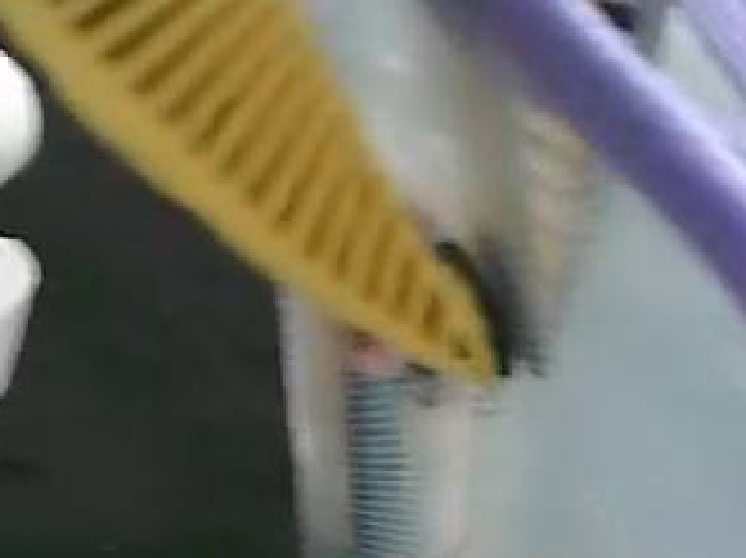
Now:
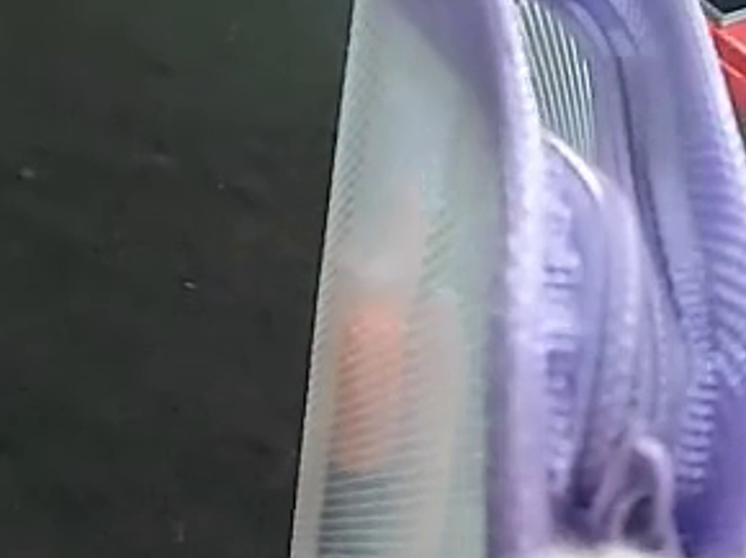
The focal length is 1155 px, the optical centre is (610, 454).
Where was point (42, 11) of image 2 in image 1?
out of view
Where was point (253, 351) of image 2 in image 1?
hidden
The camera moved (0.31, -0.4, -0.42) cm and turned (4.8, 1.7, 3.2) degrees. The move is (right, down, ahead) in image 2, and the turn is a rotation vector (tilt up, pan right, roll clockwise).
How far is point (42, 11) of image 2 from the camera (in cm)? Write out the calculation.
In image 1: out of view, so can't triangulate
Estimated depth ≈ 41.4 cm
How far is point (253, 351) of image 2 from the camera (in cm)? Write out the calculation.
In image 1: hidden, so can't triangulate
Estimated depth ≈ 36.2 cm
